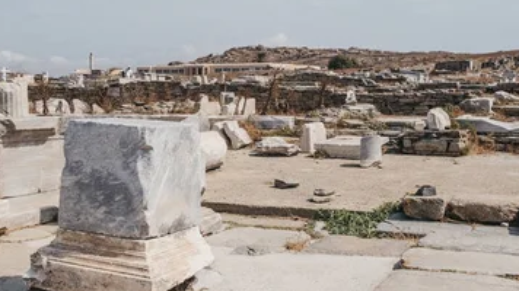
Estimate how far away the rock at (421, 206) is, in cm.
639.5
